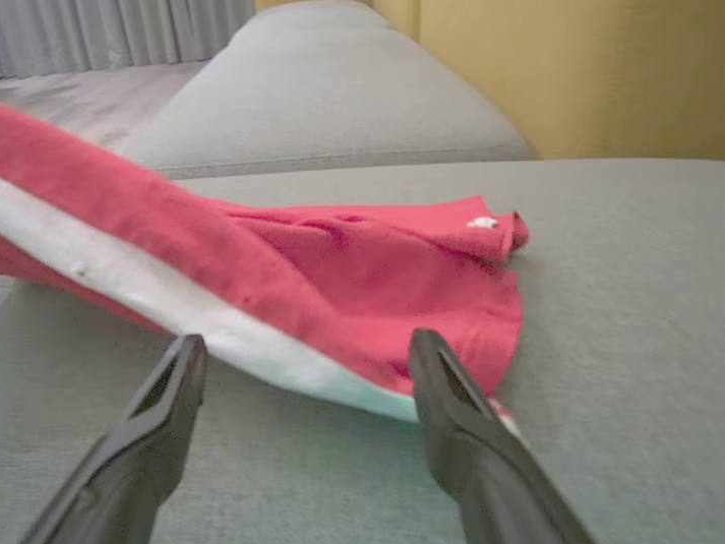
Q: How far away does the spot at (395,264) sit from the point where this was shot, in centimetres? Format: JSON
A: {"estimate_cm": 24.8}
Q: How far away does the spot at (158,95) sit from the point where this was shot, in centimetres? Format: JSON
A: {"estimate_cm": 263.6}
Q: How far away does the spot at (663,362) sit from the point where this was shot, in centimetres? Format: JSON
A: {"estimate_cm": 23.4}
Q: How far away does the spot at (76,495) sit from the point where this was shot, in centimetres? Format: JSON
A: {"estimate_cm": 6.4}
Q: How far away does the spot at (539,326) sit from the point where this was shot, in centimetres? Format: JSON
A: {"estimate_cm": 25.2}
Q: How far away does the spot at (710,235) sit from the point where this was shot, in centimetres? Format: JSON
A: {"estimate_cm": 33.5}
